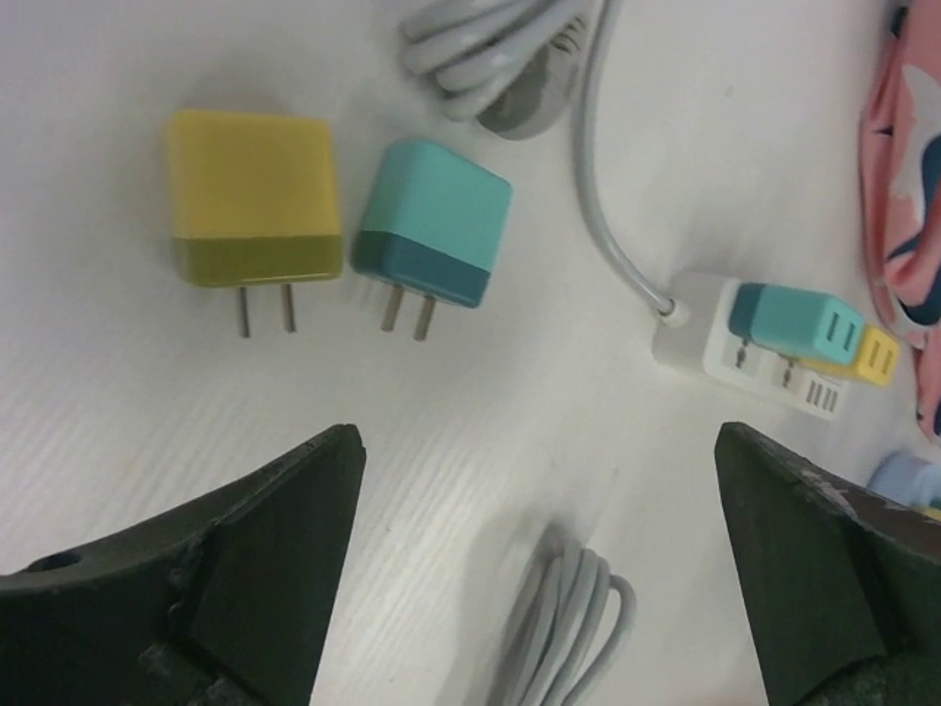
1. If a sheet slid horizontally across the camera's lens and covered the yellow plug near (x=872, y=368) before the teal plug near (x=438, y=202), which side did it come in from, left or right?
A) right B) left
A)
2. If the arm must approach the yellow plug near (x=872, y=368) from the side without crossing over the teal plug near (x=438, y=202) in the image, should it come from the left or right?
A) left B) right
B)
